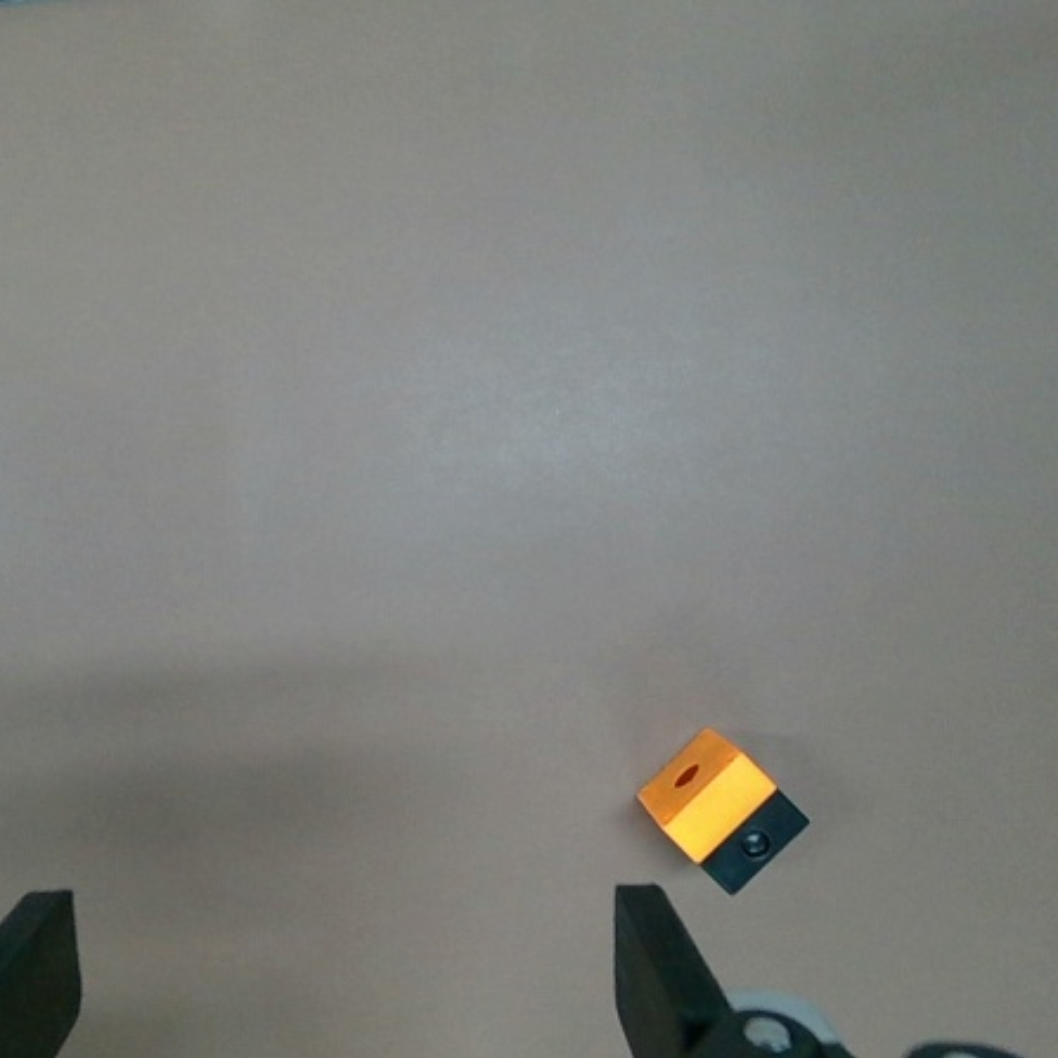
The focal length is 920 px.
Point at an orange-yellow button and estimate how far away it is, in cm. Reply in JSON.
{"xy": [713, 786], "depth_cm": 58.1}
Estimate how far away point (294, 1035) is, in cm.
67.5
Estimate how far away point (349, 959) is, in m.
0.670
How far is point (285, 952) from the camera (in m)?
0.671
